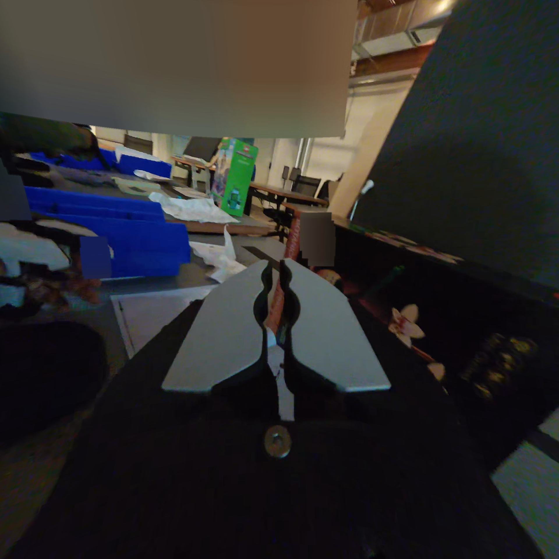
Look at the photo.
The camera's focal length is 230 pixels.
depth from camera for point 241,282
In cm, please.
About 10.5 centimeters.

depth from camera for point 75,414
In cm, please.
About 20.1 centimeters.

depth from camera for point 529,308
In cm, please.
About 14.6 centimeters.

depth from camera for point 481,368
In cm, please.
About 16.5 centimeters.

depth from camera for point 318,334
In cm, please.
About 7.9 centimeters.

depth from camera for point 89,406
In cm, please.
About 20.9 centimeters.

